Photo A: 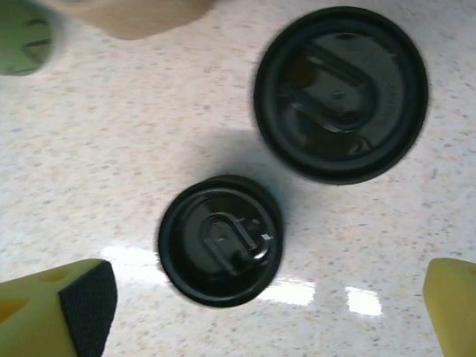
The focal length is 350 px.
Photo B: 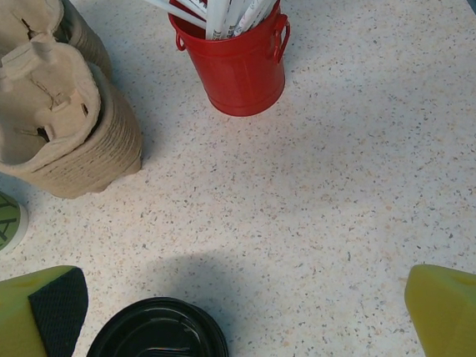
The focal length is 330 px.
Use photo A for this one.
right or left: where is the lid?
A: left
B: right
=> B
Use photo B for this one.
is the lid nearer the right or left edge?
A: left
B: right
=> A
